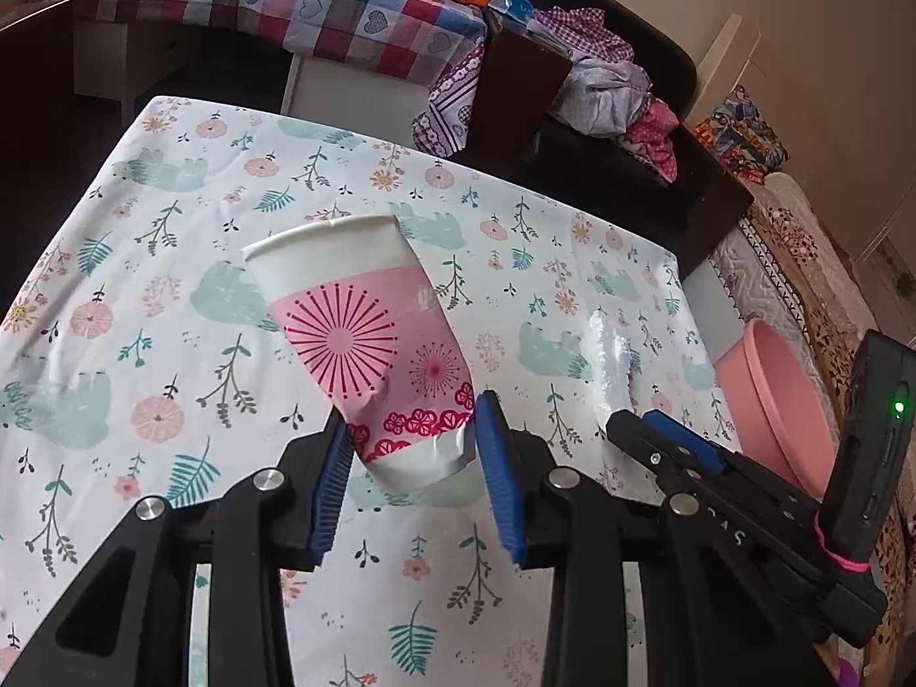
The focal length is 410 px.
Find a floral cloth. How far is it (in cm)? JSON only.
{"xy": [140, 367], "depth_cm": 14.8}
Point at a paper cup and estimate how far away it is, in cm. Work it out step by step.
Position in the image: (346, 287)
Edge pixels: (315, 379), (442, 310)
Apparent size = sqrt((442 - 315)^2 + (379 - 310)^2) = 145 px
Physical size ≈ 4.4 cm
Distance from the camera = focal length * physical size / apparent size = 410 * 4.4 / 145 = 12.4 cm
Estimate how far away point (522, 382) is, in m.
0.224
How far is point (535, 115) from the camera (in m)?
0.839
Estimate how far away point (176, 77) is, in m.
1.086
